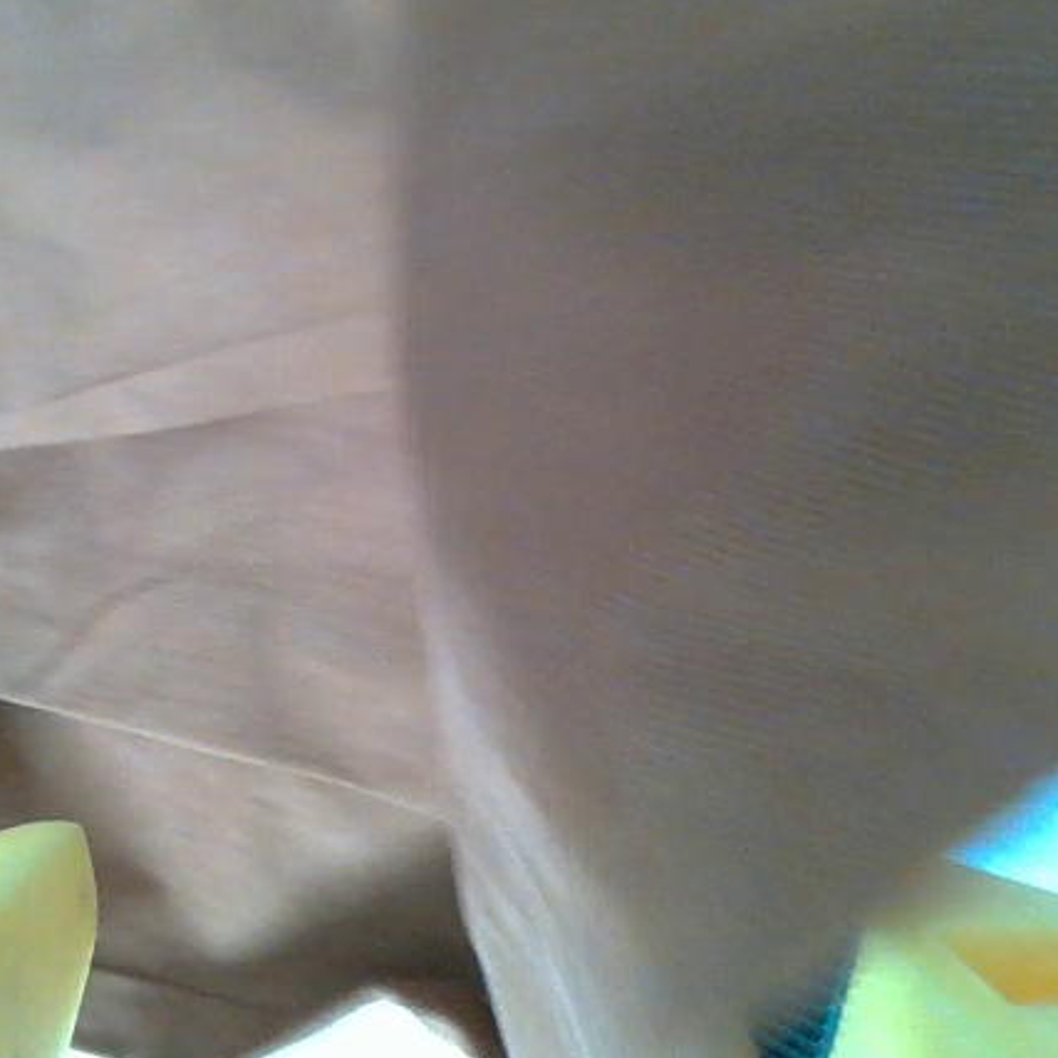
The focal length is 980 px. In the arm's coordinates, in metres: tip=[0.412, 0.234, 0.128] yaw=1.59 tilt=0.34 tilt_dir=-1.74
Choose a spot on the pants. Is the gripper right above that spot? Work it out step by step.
Pants: pixel (734, 516)
Spot straight below the gripper: (564, 554)
Offset right in the picture ≈ 0.025 m
Offset up in the picture ≈ 0.008 m
Picture right, in the arm's axes = (cos(yaw), sin(yaw)) = (cos(1.59), sin(1.59)) = (-0.019, 1.000)
Picture up, in the arm's axes = (-sin(yaw), cos(yaw)) = (-1.000, -0.019)
Move = offset right × picture right + offset up × picture up = 0.025 × (-0.019, 1.000) + 0.008 × (-1.000, -0.019) = (-0.008, 0.025) m
Target = tip + move = (0.412, 0.234) + (-0.008, 0.025) = (0.404, 0.259) m
Distance to move = √((-0.008)² + 0.025²) = 0.026 m
Lined up (within 0.02 m)? 0.026 ≥ 0.02, so no
